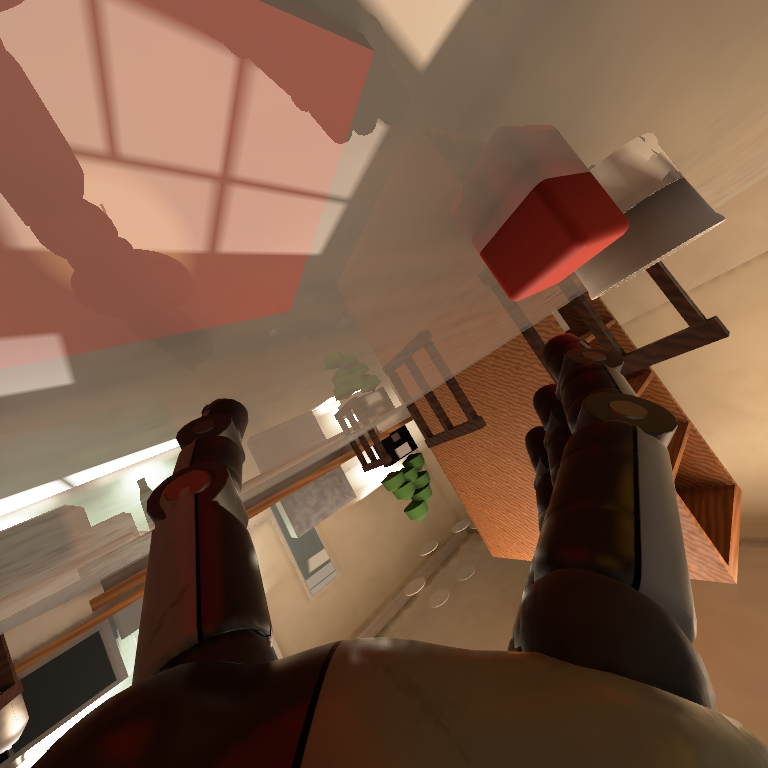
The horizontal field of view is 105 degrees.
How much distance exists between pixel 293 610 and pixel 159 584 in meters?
4.88

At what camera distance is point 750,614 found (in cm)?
204.6

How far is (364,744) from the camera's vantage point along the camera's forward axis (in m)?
0.02

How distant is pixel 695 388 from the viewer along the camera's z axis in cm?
244.8

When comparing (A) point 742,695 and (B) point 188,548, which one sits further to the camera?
(A) point 742,695

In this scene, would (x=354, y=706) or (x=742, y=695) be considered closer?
(x=354, y=706)

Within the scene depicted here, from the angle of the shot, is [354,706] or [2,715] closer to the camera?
[354,706]

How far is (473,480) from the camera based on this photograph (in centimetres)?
273.1

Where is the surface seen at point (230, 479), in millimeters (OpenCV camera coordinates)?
(-47, 29, 88)

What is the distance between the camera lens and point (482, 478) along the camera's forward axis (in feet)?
8.65

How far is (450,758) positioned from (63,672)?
9.922 ft

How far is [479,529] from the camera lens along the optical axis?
289.9 cm

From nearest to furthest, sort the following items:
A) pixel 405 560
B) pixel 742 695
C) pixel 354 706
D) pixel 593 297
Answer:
pixel 354 706 < pixel 593 297 < pixel 742 695 < pixel 405 560

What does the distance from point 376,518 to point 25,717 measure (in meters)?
3.70

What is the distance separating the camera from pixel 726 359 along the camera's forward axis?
7.423ft

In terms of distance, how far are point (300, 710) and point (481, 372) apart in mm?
2370

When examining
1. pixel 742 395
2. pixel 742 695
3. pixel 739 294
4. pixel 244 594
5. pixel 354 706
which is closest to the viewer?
pixel 354 706

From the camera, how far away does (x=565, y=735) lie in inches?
0.94

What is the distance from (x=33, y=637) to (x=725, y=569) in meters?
3.84

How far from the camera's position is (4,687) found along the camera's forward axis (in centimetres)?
131.3

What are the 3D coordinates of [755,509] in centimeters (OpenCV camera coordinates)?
(309.6, 104.6, 242.0)

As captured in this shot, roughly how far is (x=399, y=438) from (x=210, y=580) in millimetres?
3319

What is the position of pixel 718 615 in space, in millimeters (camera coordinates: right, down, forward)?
(2465, 1706, 2140)
